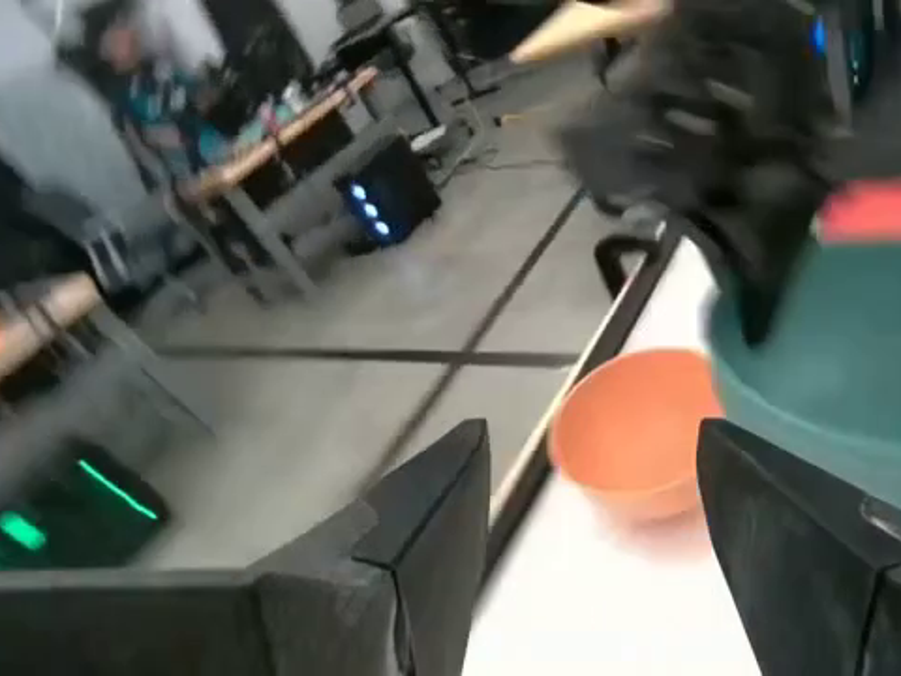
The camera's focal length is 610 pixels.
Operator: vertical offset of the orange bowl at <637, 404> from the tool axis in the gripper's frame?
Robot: Move 17.7 centimeters down.
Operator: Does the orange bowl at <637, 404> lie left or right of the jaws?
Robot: The orange bowl at <637, 404>? right.
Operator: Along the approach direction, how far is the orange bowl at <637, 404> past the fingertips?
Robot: About 38.6 centimeters along the axis.
